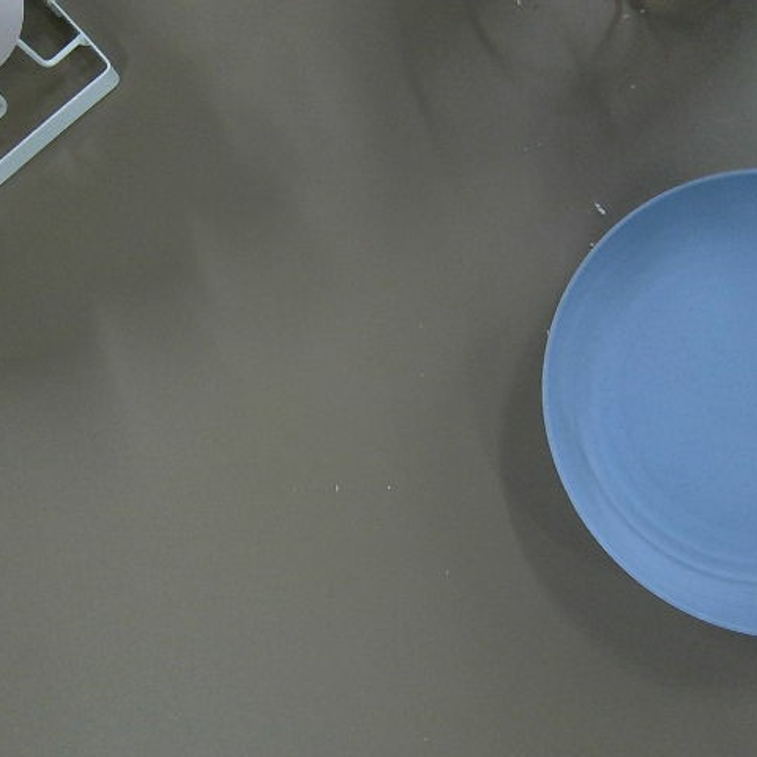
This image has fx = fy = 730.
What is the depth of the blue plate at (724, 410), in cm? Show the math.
True size ≈ 21.5 cm
Edge pixels: (703, 178), (703, 620)
Size in pixels = 620 − 178 = 442 px
Depth = focal length × true size / size in pixels = 730 × 21.5 / 442 = 35.5 cm
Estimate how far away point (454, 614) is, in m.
0.370
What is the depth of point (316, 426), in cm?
38.4
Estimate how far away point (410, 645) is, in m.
0.369
